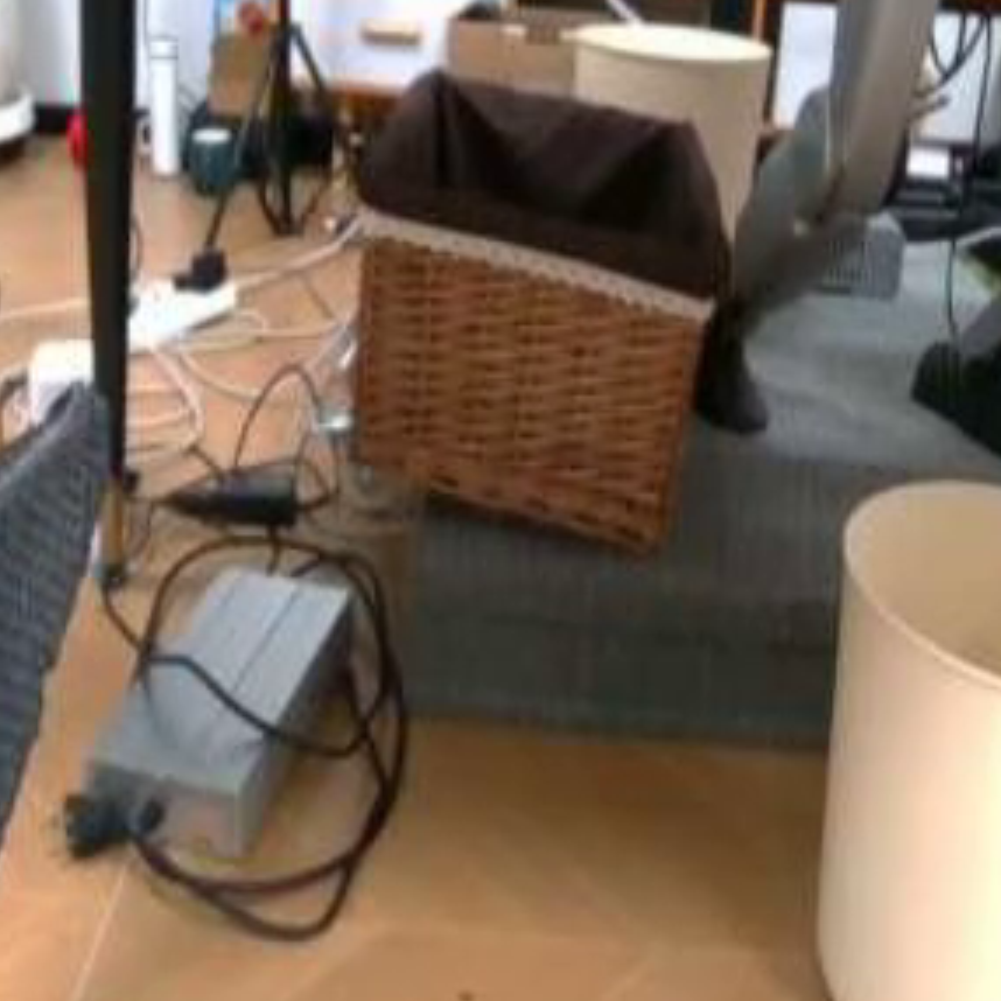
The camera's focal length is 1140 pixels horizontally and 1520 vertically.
What distance separates the wicker basket at pixel 523,376 from the camera (cm)? 99.5 centimeters
Work out how long the wicker basket at pixel 523,376 is. Use cm. 28.5 centimeters
